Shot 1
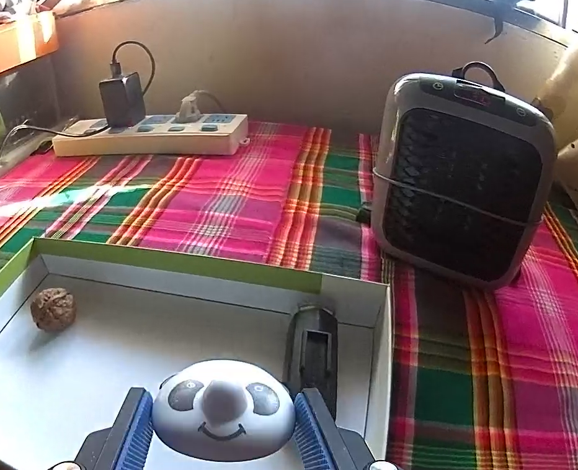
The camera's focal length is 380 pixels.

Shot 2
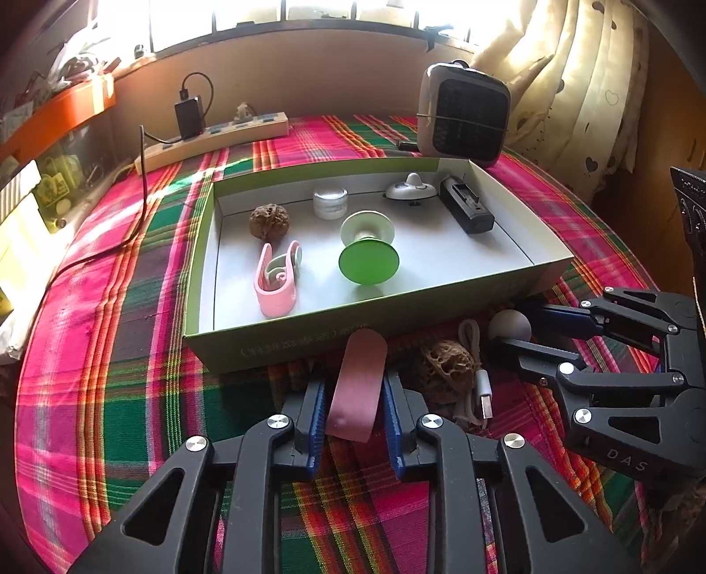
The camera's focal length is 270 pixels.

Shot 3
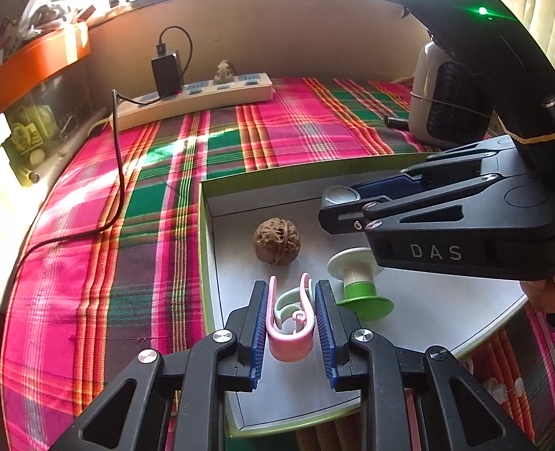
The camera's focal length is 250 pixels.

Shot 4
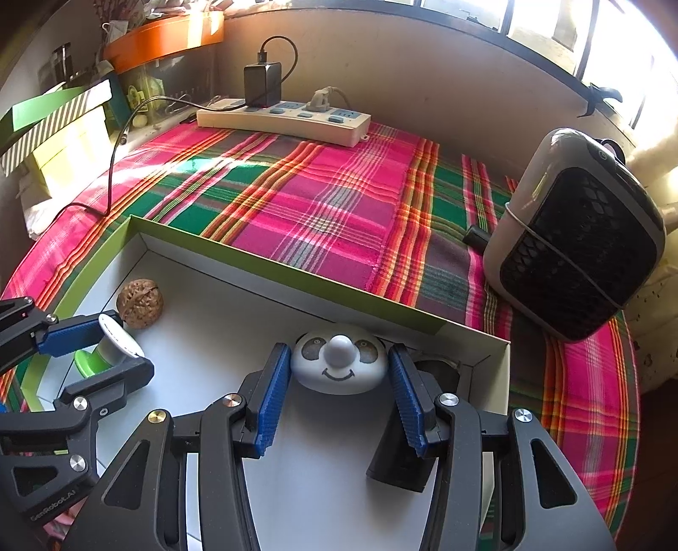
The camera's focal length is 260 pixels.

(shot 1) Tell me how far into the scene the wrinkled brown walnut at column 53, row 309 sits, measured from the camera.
192 mm.

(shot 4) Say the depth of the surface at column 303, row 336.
123 mm.

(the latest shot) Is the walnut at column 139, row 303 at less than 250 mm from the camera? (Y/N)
Y.

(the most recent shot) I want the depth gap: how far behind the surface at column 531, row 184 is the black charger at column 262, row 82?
140 mm.

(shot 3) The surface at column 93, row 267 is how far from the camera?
155 mm.

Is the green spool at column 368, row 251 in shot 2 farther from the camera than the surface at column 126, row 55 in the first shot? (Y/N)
N.

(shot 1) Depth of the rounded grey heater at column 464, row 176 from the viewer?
215 mm.

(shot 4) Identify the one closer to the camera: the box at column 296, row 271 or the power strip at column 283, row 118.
The box.

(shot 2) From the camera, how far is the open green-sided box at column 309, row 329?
111 mm.

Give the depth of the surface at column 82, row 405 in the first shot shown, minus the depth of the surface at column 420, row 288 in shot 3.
24 mm.

